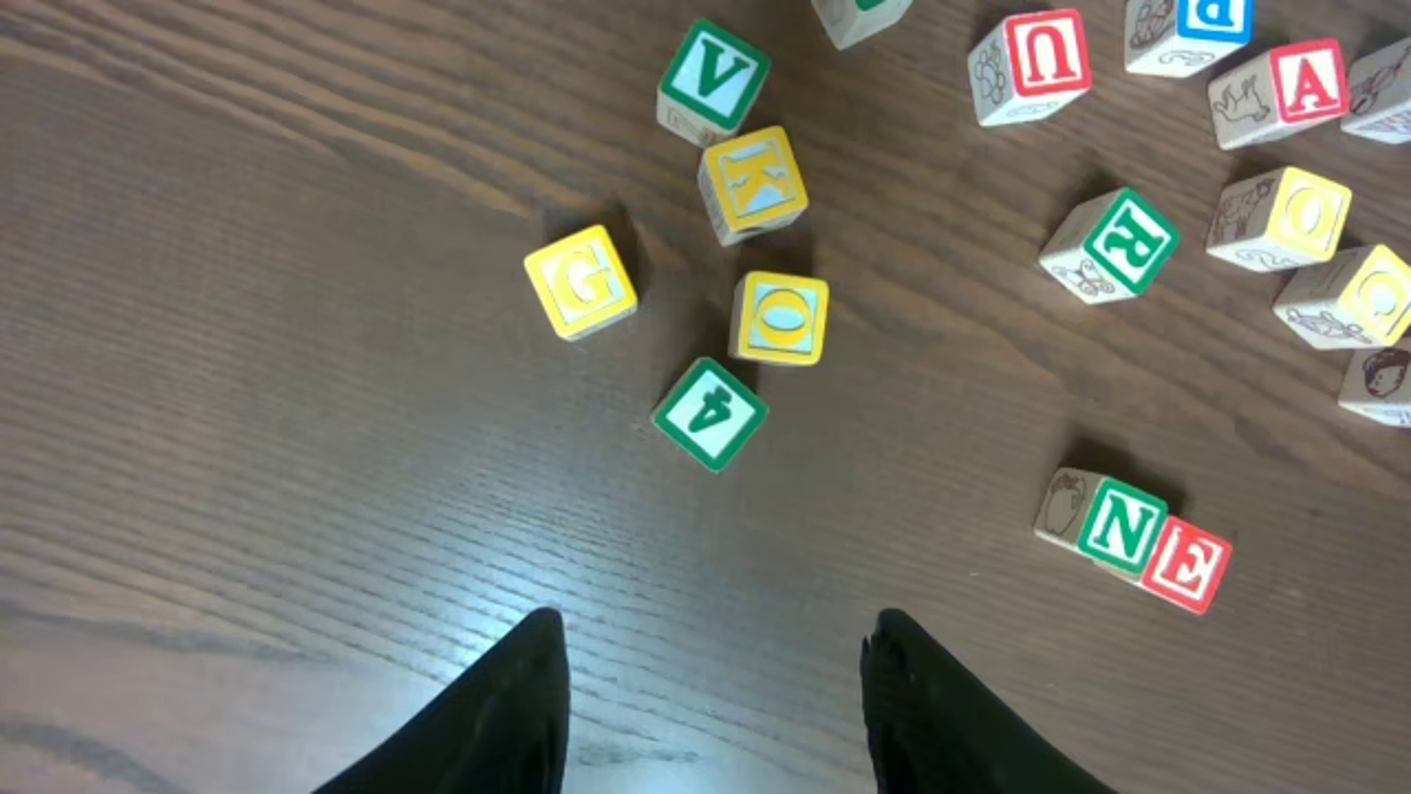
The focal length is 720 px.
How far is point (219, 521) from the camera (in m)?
0.262
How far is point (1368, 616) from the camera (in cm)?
30.8
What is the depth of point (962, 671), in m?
0.075
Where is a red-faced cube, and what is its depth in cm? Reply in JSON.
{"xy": [1187, 563], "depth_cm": 26.7}
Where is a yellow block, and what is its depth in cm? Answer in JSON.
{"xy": [585, 290], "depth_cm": 24.3}
